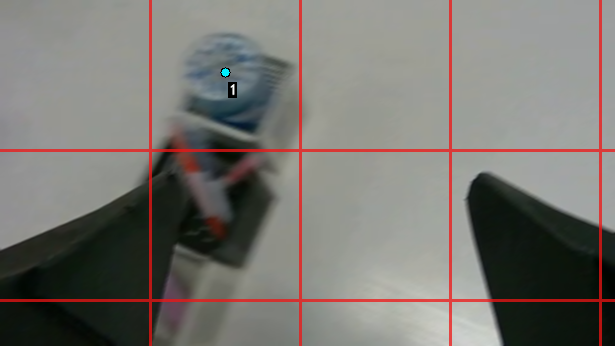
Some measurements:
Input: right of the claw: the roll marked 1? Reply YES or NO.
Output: NO.
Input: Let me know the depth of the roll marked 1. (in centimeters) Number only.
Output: 37.7
